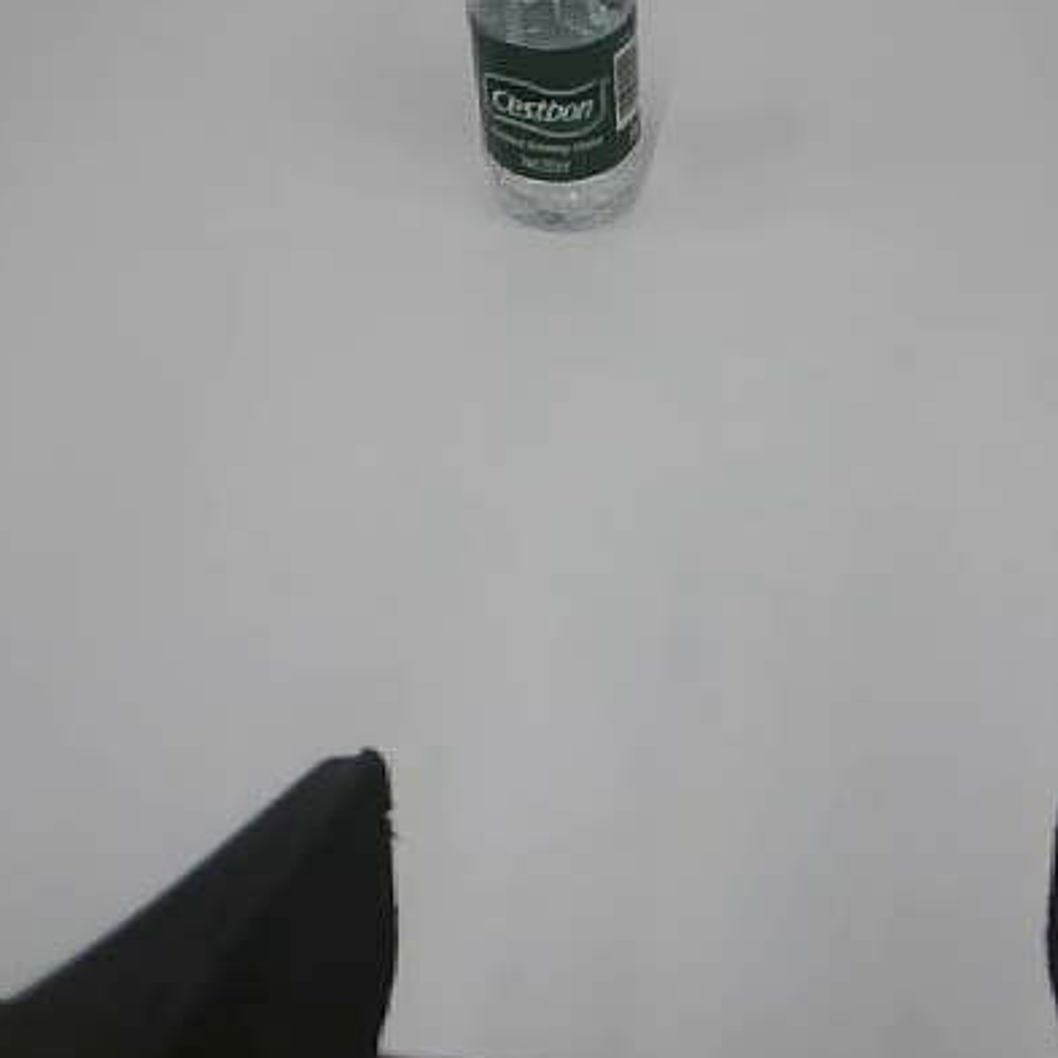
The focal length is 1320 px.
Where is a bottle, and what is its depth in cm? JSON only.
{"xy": [553, 76], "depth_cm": 43.7}
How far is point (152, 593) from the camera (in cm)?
39.5
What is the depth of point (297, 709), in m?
0.374
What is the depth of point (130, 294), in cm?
46.7
